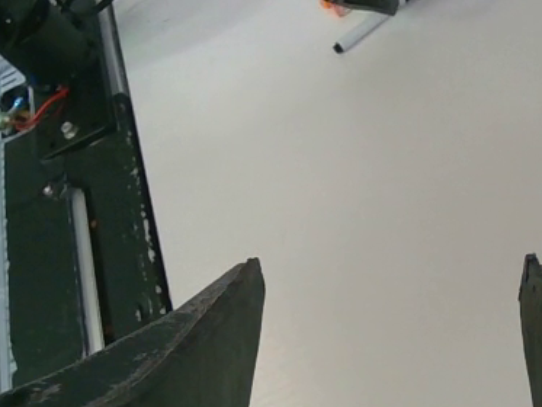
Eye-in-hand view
Estimate the camera's range to the spot at pixel column 497, row 201. Give it in mm. 389
how much farther is the spot at pixel column 336, row 291 compared to the spot at pixel column 522, row 371
Give it in mm. 74
How far does the camera sit from the spot at pixel column 111, row 64? Give it in mm. 609
Which of the spot at pixel column 311, row 117 and the spot at pixel column 244, row 288 is the camera farther from? spot at pixel column 311, row 117
does the spot at pixel column 329, row 111 exceed 200 millimeters in distance from the camera Yep.
